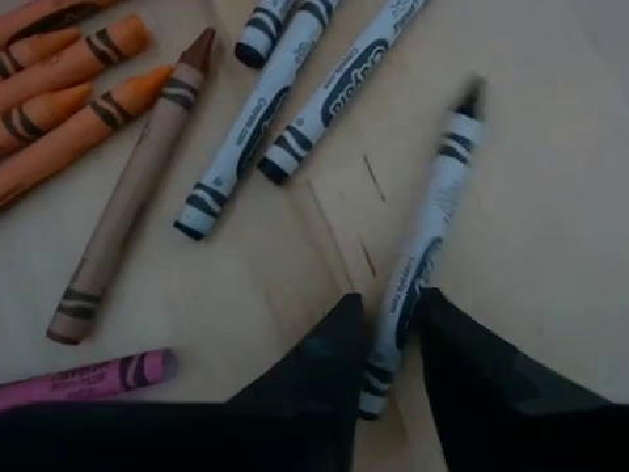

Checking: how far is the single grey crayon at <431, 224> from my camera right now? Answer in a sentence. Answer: From the viewpoint of this photo, the single grey crayon at <431, 224> is 10.0 cm away.
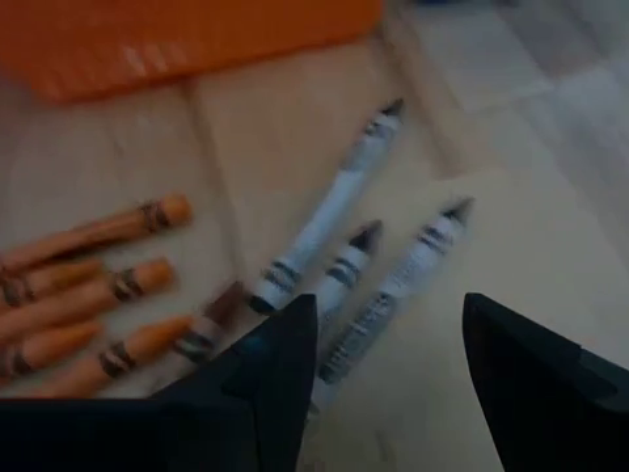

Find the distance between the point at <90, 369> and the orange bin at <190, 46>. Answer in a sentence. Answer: The distance separating the point at <90, 369> and the orange bin at <190, 46> is roughly 10.6 cm.
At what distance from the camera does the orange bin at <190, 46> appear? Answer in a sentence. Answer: The camera depth at the orange bin at <190, 46> is 14.8 cm.
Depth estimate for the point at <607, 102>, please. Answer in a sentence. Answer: The distance between the lens and the point at <607, 102> is 15.9 cm.
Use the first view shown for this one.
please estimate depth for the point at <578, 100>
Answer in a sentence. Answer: The point at <578, 100> appears at a camera distance of 10.4 cm.
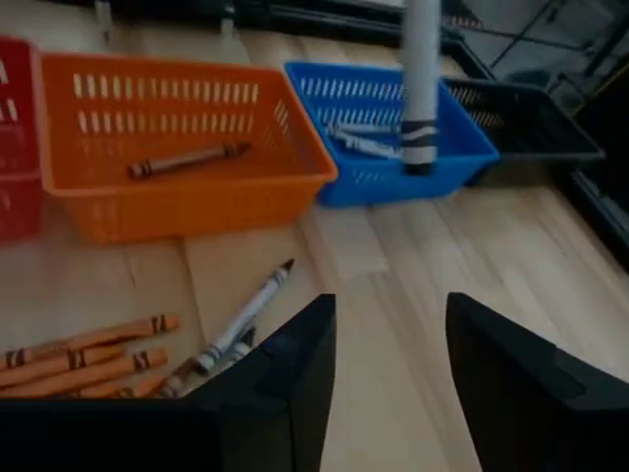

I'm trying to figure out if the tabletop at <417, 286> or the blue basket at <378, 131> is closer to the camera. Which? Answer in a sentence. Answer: From the camera's viewpoint, the closer of the tabletop at <417, 286> and the blue basket at <378, 131> is the tabletop.
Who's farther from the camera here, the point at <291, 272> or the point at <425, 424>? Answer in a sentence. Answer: Seen from the camera, of the point at <291, 272> and the point at <425, 424> the further one is the point at <291, 272>.
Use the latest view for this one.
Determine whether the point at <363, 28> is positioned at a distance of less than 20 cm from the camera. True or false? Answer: false
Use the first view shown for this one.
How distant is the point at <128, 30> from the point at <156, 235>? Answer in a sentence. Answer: The actual distance between the point at <156, 235> and the point at <128, 30> is close to 5.5 cm.
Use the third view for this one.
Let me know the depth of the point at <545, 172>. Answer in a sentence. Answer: Measured from the camera, the point at <545, 172> is 39.7 cm away.
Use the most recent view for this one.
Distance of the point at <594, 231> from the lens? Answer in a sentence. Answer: The point at <594, 231> sits 40.8 cm from the camera.
